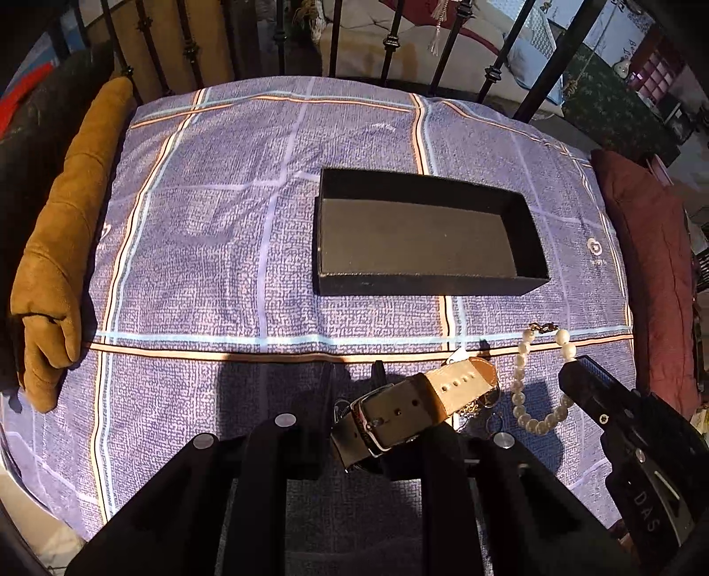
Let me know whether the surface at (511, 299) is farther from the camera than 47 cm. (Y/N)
N.
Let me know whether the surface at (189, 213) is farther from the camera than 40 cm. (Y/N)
N.
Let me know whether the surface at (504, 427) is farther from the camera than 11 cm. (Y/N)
Y.
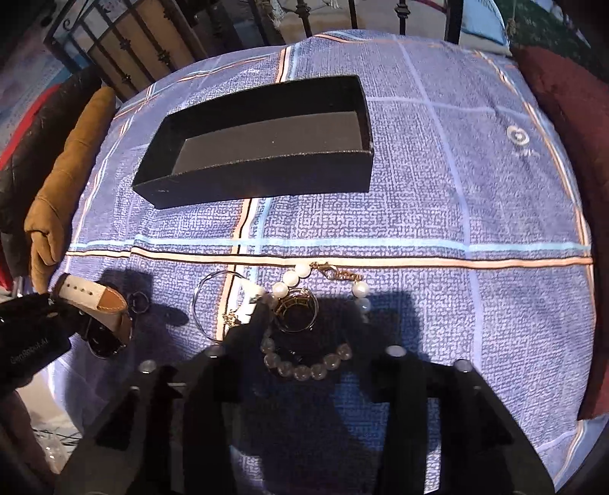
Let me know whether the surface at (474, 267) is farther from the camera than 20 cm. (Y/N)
N.
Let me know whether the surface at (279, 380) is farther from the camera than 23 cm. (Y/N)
N.
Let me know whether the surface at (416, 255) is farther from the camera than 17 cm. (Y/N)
N.
